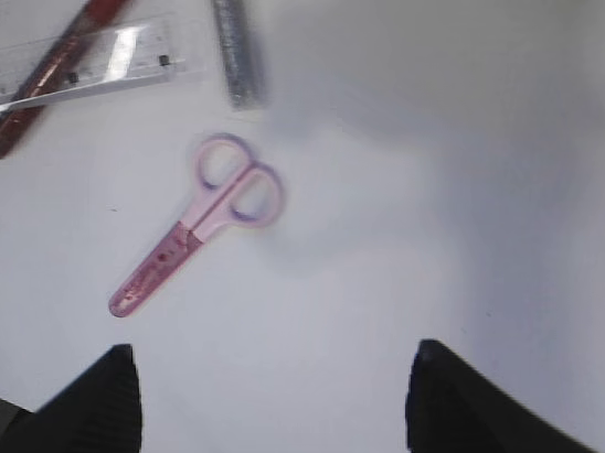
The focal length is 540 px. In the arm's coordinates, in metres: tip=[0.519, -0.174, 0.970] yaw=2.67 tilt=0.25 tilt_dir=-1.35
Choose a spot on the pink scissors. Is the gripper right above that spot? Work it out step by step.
Pink scissors: pixel (203, 218)
Where the gripper would land: (317, 214)
Error right in the picture ≈ -0.060 m
Error up in the picture ≈ -0.003 m
Picture right, in the arm's axes = (cos(yaw), sin(yaw)) = (cos(2.67), sin(2.67)) = (-0.891, 0.454)
Picture up, in the arm's axes = (-sin(yaw), cos(yaw)) = (-0.454, -0.891)
Move = error right · picture right + error up · picture up = -0.060 · (-0.891, 0.454) + (-0.003) · (-0.454, -0.891) = (0.055, -0.025) m
New position = tip + move = (0.519, -0.174) + (0.055, -0.025) = (0.574, -0.199) m
Distance to move = √(0.055² + (-0.025)²) = 0.060 m
Lined up (within 0.02 m)? 0.060 ≥ 0.02, so no
